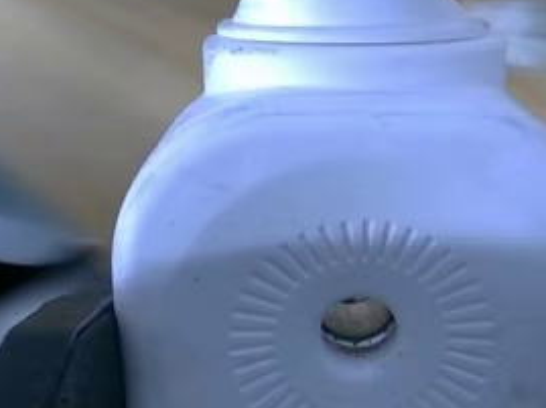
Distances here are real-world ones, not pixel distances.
What's the distance between pixel 396,189 and pixel 128,325? -> approximately 3.3 cm
How far back from the lens is pixel 118,275? -> approximately 8.8 cm
i need the depth for pixel 396,189 -> approximately 8.1 cm
Need depth of pixel 350,114 from the camera. -> approximately 8.2 cm
Straight-line distance, pixel 350,114 to pixel 118,275? -> approximately 3.1 cm
If you measured straight from pixel 102,360 to pixel 268,307 with a ruler, what would you get? -> approximately 1.9 cm
